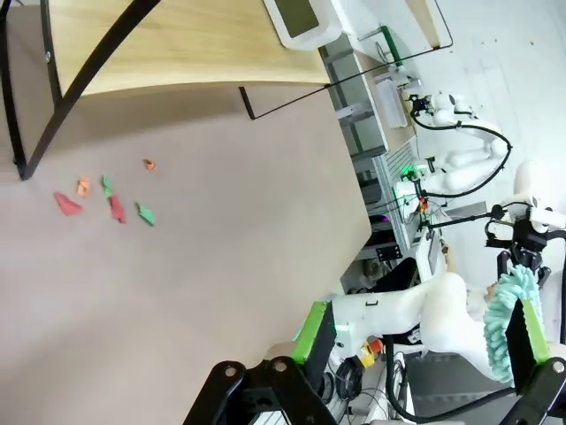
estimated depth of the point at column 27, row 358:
22.2cm
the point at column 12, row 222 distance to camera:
24.3cm
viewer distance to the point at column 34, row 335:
24.0cm
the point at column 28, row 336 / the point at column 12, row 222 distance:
11.8cm
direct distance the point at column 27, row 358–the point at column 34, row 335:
2.7cm
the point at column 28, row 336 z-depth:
23.2cm
